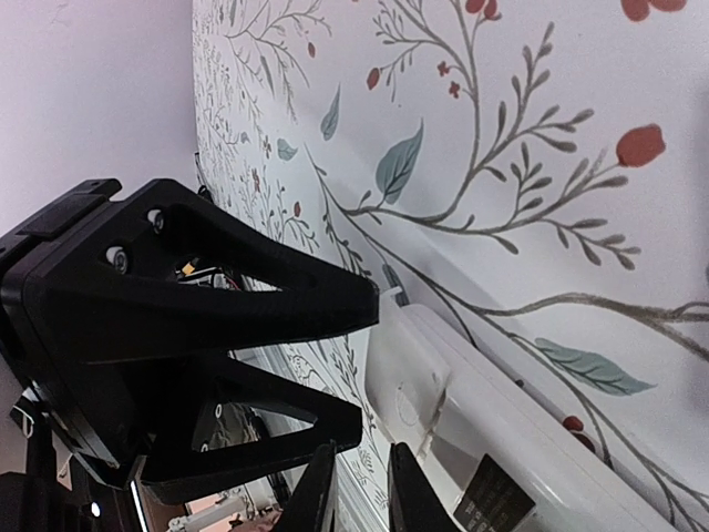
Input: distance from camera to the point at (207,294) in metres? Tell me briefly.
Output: About 0.079 m.
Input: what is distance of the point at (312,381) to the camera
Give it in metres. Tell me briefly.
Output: 0.260 m from the camera.
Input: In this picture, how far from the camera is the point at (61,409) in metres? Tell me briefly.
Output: The depth is 0.078 m.
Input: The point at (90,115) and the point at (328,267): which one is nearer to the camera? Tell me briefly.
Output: Looks like the point at (328,267).
